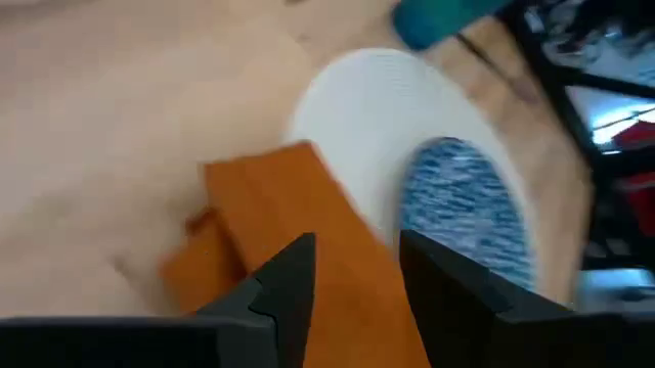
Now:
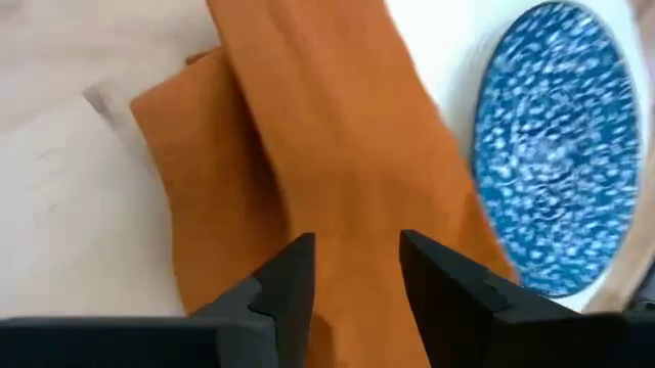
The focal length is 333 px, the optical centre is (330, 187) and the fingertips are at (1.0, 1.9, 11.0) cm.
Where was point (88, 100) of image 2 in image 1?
[109, 265]
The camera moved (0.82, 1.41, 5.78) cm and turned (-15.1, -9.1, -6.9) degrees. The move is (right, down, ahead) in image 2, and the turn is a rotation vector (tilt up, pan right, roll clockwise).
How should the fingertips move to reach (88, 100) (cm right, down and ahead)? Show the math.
Same point in image 1: (109, 265)
Lens distortion: small
Corrected for the turn = (109, 265) rotated by (15.1, 9.1, 6.9) degrees = (179, 152)
Parallax in x = 179 - 88 = 91 px
Pixels from centre = 179 - 330 = -151 px
Depth = (focal length * move right - pixels from centre * move ahead) / parallax = (333 * 0.82 - (-151) * 5.78) / 91 = (273.06 - (-872.78)) / 91 = 1145.84 / 91 = 12.6 cm
Right of the camera = (x - centre x) * depth / focal length = (88 - 330) * 12.6 / 333 = -9.2 cm
Down from the camera = (y - centre y) * depth / focal length = (100 - 187) * 12.6 / 333 = -3.3 cm
From the fingertips = (right, down, depth) - fingertips = (-9.2, -3.3, 12.6) - (1.0, 1.9, 11.0) = (-10.2, -5.2, 1.6) cm
If I closed now, would that point be between the fingertips? no
